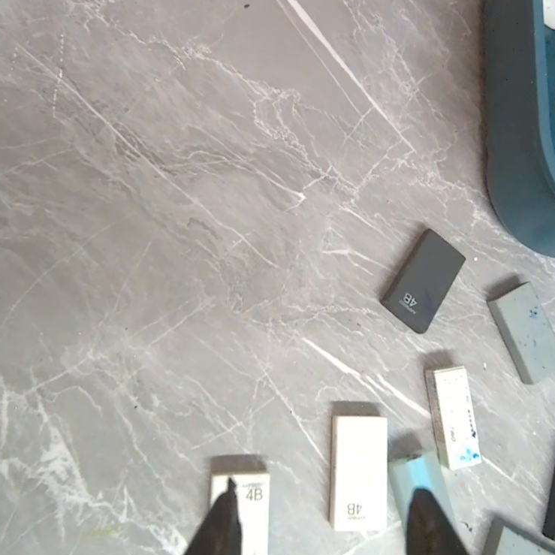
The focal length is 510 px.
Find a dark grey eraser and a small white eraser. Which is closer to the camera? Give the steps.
Dark grey eraser: at (426, 275), depth ~ 25.3 cm
Small white eraser: at (361, 432), depth ~ 22.9 cm
Comparison: 22.9 < 25.3
Closer to the camera: small white eraser
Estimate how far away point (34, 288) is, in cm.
21.6
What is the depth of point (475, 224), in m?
0.28
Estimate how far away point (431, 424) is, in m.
0.25
